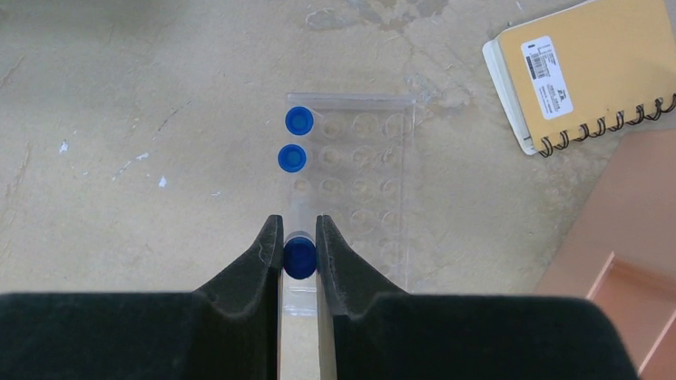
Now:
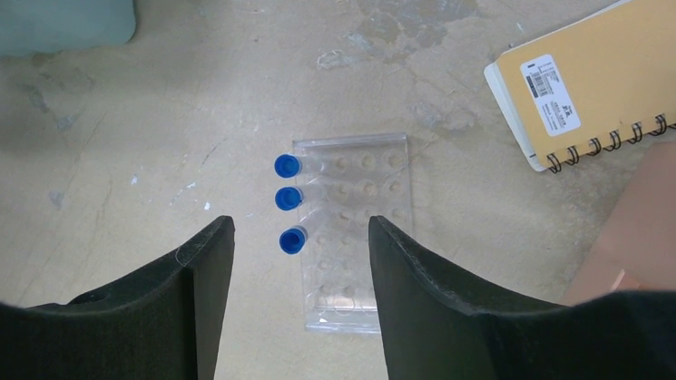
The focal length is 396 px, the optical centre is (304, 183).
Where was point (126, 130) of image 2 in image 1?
[54, 82]
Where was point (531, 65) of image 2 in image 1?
[531, 46]
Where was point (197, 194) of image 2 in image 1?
[150, 167]
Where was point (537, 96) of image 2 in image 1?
[535, 78]
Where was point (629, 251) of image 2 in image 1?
[617, 234]
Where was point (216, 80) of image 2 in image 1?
[180, 29]
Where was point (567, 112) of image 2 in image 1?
[561, 96]
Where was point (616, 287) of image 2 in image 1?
[607, 267]
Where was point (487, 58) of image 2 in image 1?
[486, 35]
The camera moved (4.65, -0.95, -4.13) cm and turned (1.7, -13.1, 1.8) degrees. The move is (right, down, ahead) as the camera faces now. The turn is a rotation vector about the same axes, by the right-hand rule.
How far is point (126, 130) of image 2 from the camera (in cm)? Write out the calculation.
Same point in image 1: (54, 82)
Lens distortion: small
Without the rotation = (54, 82) rotated by (-1.7, 13.1, -1.8) degrees = (165, 110)
Shift in x = 165 - 126 = 39 px
Pixels from centre = 165 - 304 = -139 px
Depth = (focal length * move right - pixels from centre * move ahead) / shift = (396 * 4.65 - (-139) * (-4.13)) / 39 = (1841.4 - 574.07) / 39 = 1267.33 / 39 = 32.5 cm
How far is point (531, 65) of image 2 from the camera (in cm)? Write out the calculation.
Same point in image 1: (531, 46)
Lens distortion: small
Without the rotation = (531, 46) rotated by (-1.7, 13.1, -1.8) degrees = (663, 26)
Shift in x = 663 - 531 = 132 px
Pixels from centre = 663 - 304 = 359 px
Depth = (focal length * move right - pixels from centre * move ahead) / shift = (396 * 4.65 - 359 * (-4.13)) / 132 = (1841.4 - (-1482.67)) / 132 = 3324.07 / 132 = 25.2 cm
